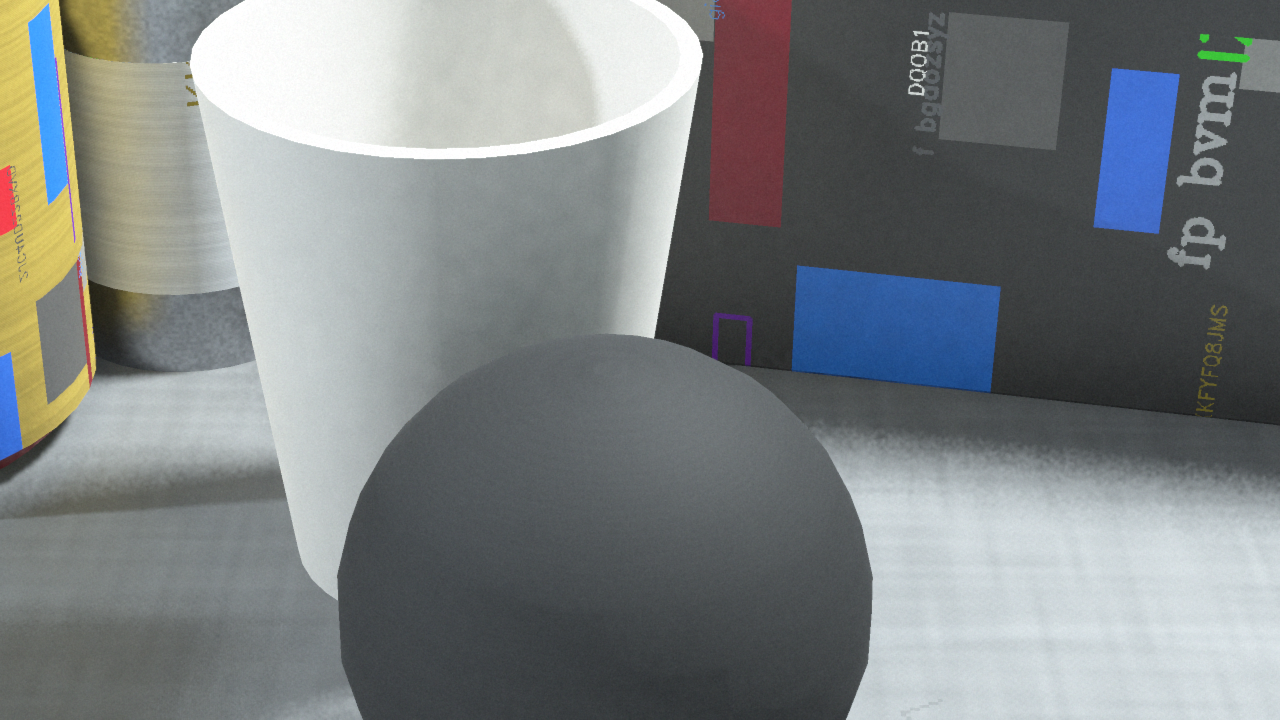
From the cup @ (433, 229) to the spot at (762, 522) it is 6.4 cm.
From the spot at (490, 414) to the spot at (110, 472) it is 12.6 cm.
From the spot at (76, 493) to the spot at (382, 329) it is 8.6 cm.
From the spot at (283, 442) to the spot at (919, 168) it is 11.6 cm.
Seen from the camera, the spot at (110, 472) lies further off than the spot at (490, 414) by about 10.6 cm.
